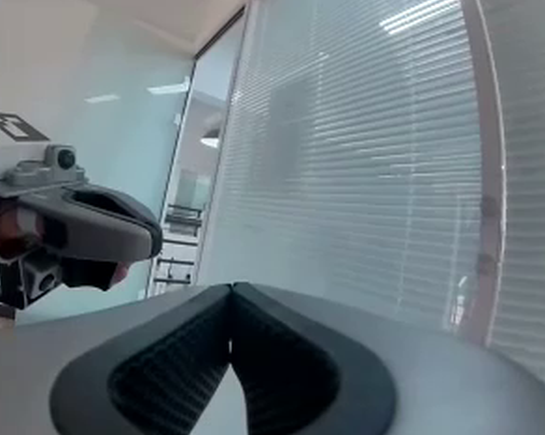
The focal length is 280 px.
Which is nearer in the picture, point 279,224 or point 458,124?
point 458,124

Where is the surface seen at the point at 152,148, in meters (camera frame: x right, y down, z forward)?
(-0.800, -0.439, 1.729)

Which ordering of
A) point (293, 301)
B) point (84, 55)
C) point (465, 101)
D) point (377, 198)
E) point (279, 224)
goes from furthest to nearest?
point (84, 55) > point (279, 224) > point (377, 198) > point (465, 101) > point (293, 301)

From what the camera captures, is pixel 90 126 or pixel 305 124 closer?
pixel 305 124

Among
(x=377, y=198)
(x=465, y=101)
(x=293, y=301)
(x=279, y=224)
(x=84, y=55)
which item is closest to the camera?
(x=293, y=301)

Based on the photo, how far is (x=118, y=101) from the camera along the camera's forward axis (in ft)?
5.055

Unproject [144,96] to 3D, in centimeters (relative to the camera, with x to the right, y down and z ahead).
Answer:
(-85.6, -79.0, 164.2)

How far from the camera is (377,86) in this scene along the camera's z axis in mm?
630

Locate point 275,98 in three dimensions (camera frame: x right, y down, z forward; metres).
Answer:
(0.017, -0.425, 0.953)

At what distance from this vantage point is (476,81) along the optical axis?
423 millimetres

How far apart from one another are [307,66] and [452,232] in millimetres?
660

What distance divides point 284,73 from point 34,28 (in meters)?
1.653

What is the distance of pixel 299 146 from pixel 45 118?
5.017ft

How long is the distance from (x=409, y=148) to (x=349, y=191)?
0.571 ft

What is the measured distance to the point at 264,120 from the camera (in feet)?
3.258

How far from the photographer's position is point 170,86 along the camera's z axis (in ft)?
5.713

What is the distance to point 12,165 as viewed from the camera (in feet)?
0.525

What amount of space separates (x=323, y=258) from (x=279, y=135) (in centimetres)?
43.2

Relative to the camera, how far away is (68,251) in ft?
0.545

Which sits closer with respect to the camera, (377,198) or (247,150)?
(377,198)

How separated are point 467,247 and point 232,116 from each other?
1.011m

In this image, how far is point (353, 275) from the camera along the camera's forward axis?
2.123 feet

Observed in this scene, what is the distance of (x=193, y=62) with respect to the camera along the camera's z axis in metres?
1.815
